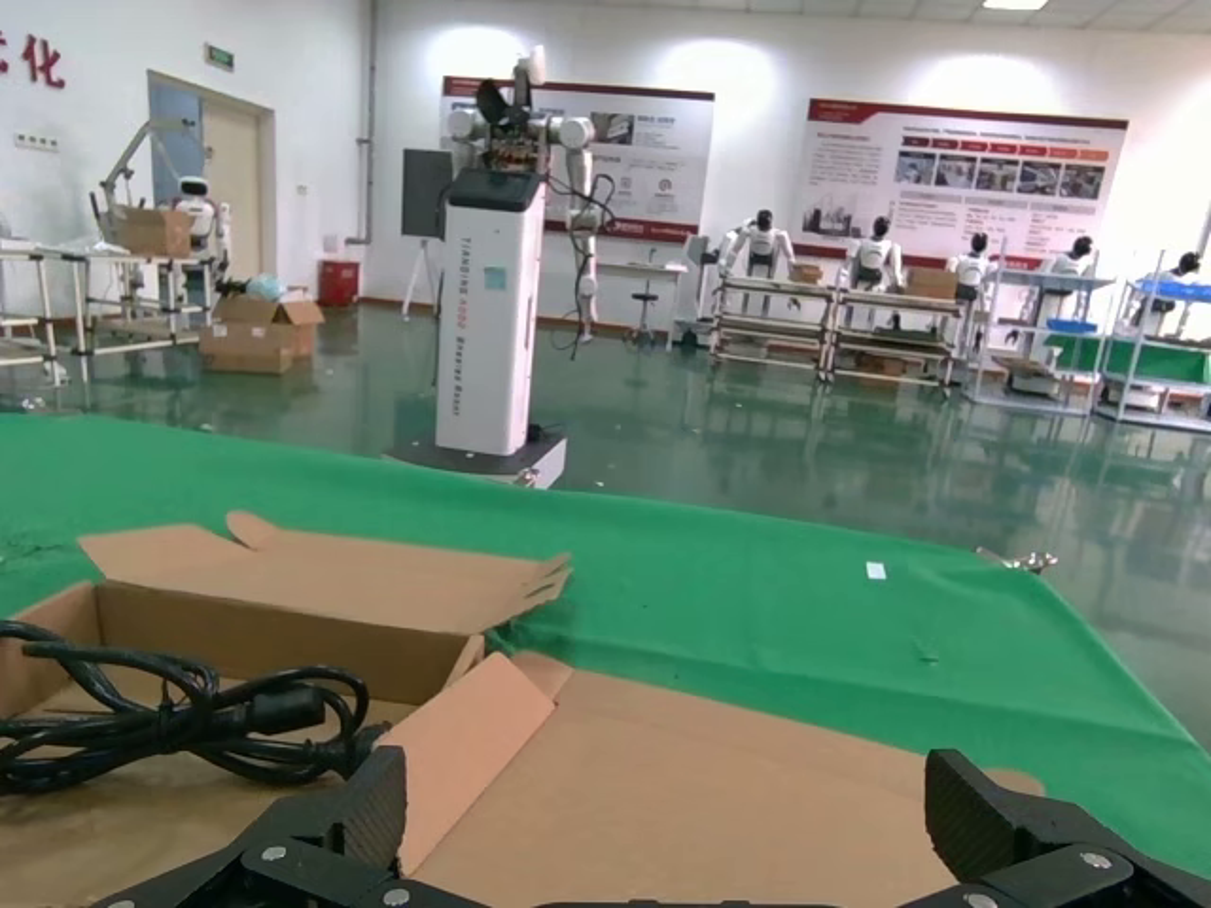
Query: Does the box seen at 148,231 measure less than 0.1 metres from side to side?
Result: no
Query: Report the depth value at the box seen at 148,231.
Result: 4.72 metres or so.
